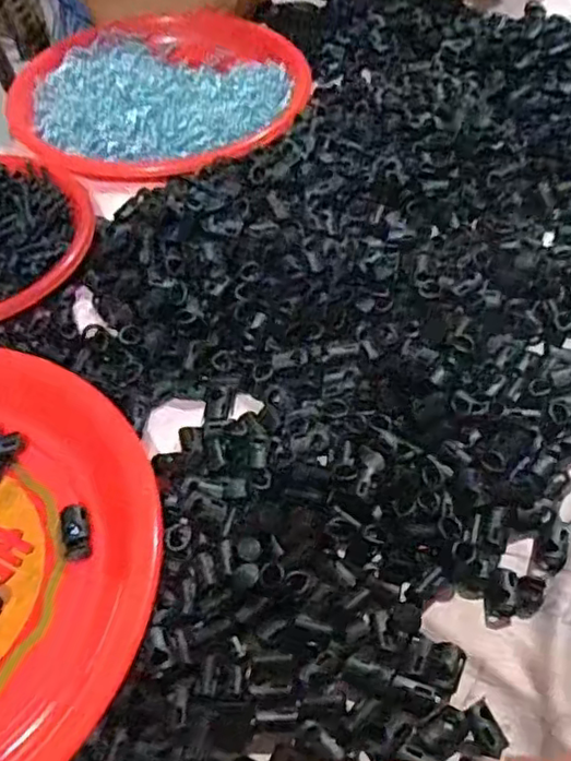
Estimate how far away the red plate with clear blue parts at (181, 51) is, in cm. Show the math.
Endpoints: (8, 128), (310, 68)
Physical size ≈ 23.6 cm
Size in the image = √((310 - 8)² + (128 - 68)²) = 308 px
Focal length ≈ 670 px
Depth = focal length · physical size / size in the image = 670 · 23.6 / 308 = 51.3 cm
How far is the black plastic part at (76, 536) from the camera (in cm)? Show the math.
Endpoints: (73, 505), (78, 561)
Physical size ≈ 2.7 cm
Size in the image = √((78 - 73)² + (561 - 505)²) = 56 px
Depth = focal length · physical size / size in the image = 670 · 2.7 / 56 = 32.3 cm
